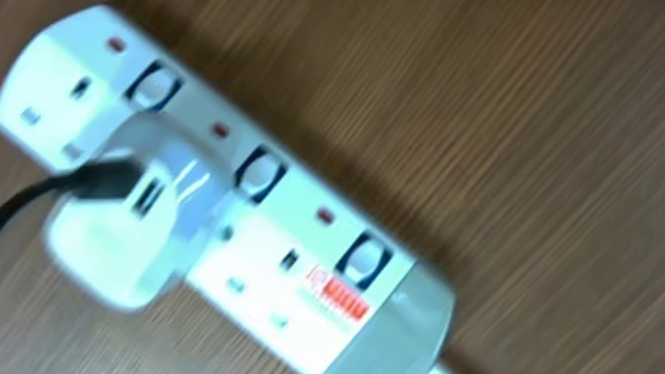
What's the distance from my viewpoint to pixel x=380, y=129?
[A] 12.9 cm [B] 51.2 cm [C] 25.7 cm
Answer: C
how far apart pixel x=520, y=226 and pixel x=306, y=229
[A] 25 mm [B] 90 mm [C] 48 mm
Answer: B
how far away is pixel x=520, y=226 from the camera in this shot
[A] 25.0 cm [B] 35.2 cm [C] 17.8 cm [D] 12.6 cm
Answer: A
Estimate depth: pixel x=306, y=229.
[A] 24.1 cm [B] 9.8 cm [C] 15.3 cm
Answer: A
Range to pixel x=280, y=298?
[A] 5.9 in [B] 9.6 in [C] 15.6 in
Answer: B
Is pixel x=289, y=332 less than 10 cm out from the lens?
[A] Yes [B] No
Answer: B
